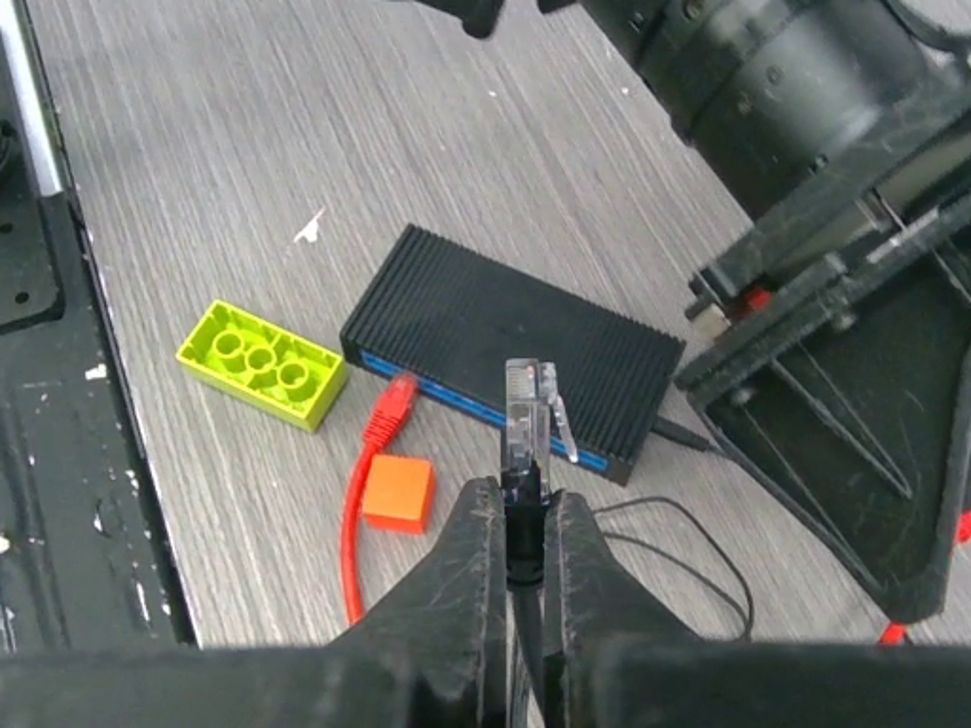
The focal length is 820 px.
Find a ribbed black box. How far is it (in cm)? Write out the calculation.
Location: (454, 315)
Endpoints: (370, 285), (655, 414)
Size in pixels = sqrt((655 - 370)**2 + (414 - 285)**2) = 313 px
Physical size ~ 13.7 cm
Distance from the camera = focal length * physical size / size in pixels = 820 * 13.7 / 313 = 35.9 cm
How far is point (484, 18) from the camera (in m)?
0.209
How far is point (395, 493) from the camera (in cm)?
33.1
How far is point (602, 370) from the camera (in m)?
0.356
